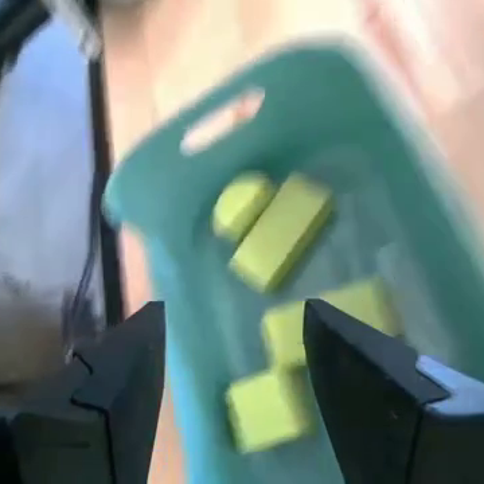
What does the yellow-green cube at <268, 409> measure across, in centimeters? 4
